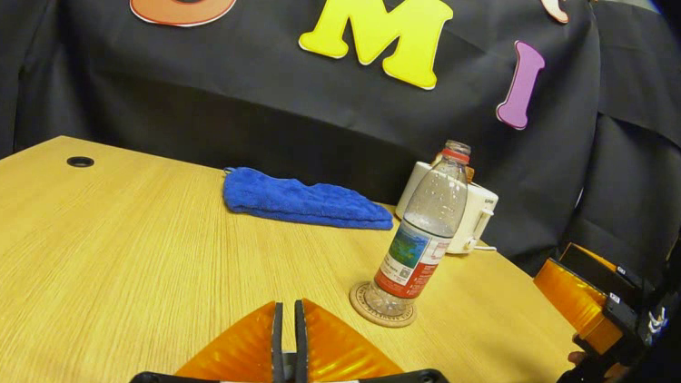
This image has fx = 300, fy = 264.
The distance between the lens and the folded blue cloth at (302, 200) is 0.51 metres.
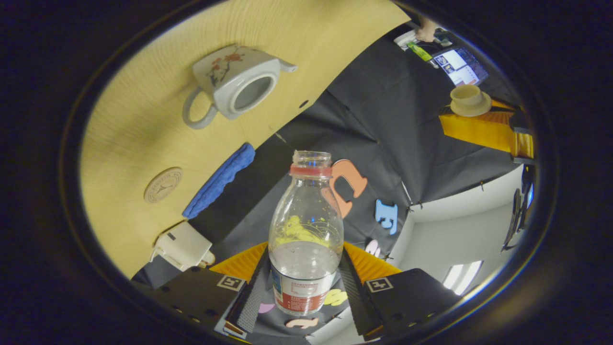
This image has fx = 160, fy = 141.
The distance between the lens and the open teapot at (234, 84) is 0.10 metres.
